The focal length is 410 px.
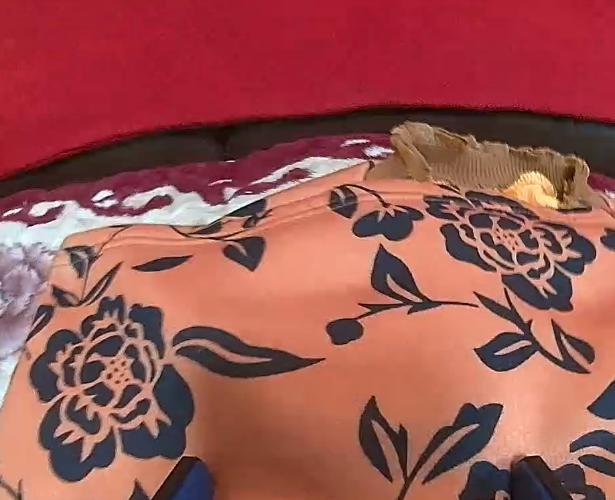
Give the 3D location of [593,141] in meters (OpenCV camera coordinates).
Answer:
(0.281, -0.130, 0.340)

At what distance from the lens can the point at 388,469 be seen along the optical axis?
0.098 m

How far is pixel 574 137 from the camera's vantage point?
0.341 m

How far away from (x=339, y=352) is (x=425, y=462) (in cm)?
4.5

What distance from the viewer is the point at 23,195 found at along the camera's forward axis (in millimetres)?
328

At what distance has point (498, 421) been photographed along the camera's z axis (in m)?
0.105

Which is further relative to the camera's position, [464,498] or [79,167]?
[79,167]

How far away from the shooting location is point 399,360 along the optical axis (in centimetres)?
12.3

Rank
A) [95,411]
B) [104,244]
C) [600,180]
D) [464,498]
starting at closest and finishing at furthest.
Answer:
[464,498]
[95,411]
[104,244]
[600,180]

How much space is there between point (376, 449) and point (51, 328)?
0.505 ft

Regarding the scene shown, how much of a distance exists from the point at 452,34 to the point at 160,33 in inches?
10.37

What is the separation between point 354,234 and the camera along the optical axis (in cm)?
17.2

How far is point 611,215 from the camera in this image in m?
0.198

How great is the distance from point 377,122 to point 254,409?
316 mm

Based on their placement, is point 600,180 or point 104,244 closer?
point 104,244

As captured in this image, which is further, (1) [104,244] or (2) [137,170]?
(2) [137,170]

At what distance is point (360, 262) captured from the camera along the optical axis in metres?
0.159

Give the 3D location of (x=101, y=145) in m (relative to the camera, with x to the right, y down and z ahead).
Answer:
(-0.201, -0.112, 0.364)

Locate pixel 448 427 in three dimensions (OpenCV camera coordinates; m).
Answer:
(0.040, 0.050, 0.105)

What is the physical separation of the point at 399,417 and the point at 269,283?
72mm

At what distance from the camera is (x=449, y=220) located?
0.571 feet

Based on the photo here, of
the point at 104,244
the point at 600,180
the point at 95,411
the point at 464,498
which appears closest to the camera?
the point at 464,498

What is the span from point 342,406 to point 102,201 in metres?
0.272
